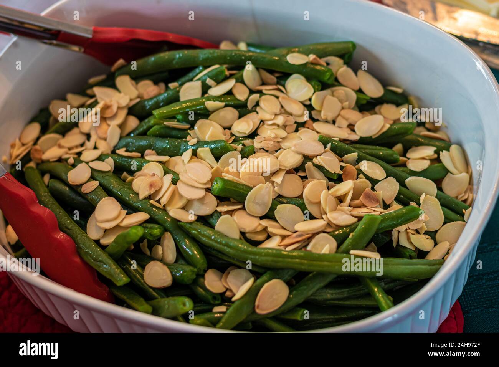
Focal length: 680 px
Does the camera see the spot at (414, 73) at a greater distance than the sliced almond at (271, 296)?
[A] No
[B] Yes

B

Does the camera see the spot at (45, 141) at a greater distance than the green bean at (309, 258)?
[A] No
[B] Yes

B

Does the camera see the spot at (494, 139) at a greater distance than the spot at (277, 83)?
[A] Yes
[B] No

B

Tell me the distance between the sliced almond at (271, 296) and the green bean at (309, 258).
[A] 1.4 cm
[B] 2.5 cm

B

